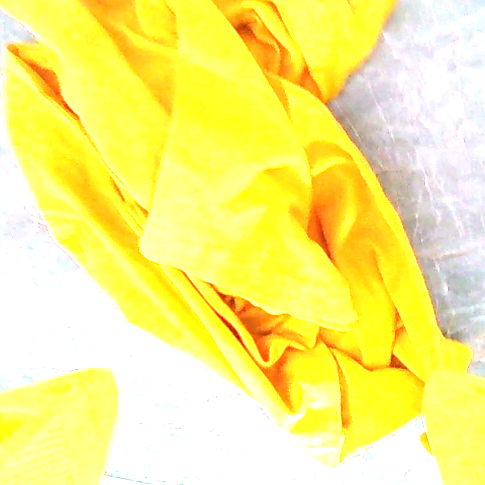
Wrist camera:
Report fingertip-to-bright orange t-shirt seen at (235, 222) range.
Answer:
4.7in
